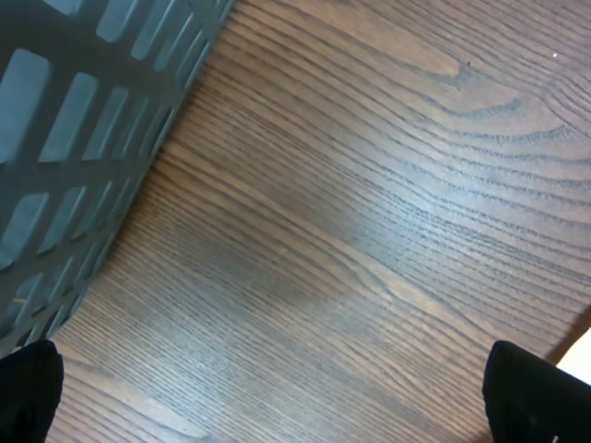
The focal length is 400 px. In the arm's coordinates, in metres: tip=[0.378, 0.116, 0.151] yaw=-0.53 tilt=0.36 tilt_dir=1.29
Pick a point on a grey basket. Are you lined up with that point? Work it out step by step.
Grey basket: pixel (57, 147)
Where the gripper would land: (290, 249)
Error right in the picture ≈ -0.062 m
Error up in the picture ≈ 0.053 m
Picture right, in the arm's axes = (cos(yaw), sin(yaw)) = (cos(-0.53), sin(-0.53)) = (0.863, -0.506)
Picture up, in the arm's axes = (-sin(yaw), cos(yaw)) = (0.506, 0.863)
Move = error right * picture right + error up * picture up = -0.062 * (0.863, -0.506) + 0.053 * (0.506, 0.863) = (-0.027, 0.077) m
New position = tip + move = (0.378, 0.116) + (-0.027, 0.077) = (0.351, 0.193) m
Length of the move = sqrt((-0.027)^2 + 0.077^2) = 0.082 m
Lined up (within 0.02 m)? 0.082 >= 0.02, so no
